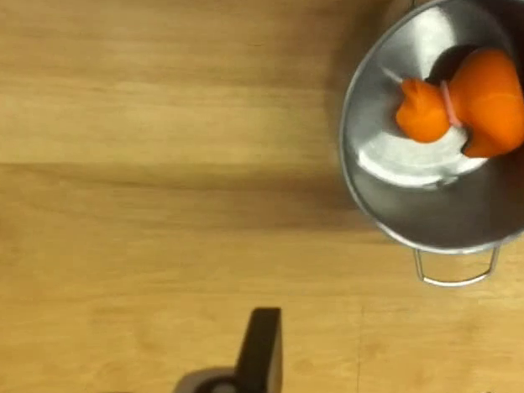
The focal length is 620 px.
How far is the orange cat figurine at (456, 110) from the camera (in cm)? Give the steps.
Actual size ≈ 5.1 cm
Opposite edges: (399, 126), (521, 93)
Size in pixels = √((521 - 399)² + (126 - 93)²) = 126 px
Distance = focal length × actual size / size in pixels = 620 × 5.1 / 126 = 25.1 cm
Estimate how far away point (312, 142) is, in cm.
28.8
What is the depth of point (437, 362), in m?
0.356
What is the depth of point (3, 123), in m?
0.271
